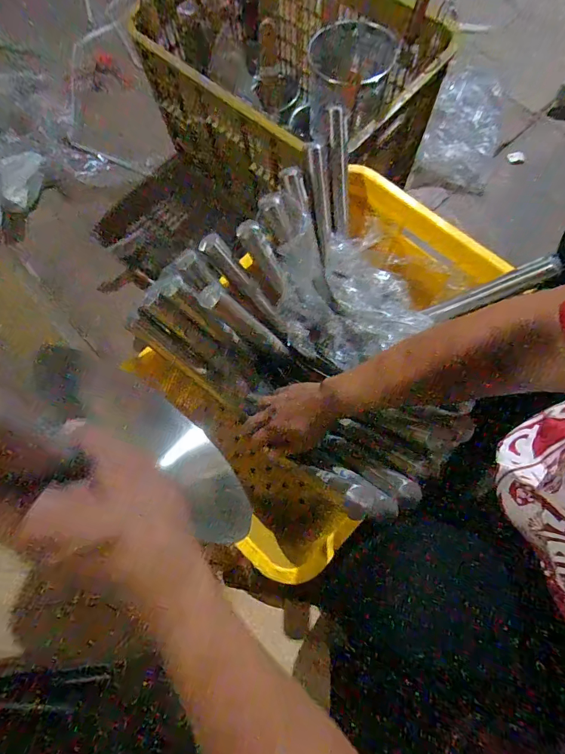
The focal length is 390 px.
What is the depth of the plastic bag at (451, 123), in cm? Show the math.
Endpoints: (482, 71), (444, 188)
Real span ≈ 31.2 cm
Span in the image = √((482 - 444)² + (188 - 71)²) = 123 px
Depth = focal length · real span / span in the image = 390 · 31.2 / 123 = 98.9 cm
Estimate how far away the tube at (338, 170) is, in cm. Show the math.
Endpoints: (338, 105), (338, 234)
Real span ≈ 18.5 cm
Span in the image = 234 - 105 = 129 px
Depth = focal length · real span / span in the image = 390 · 18.5 / 129 = 55.9 cm
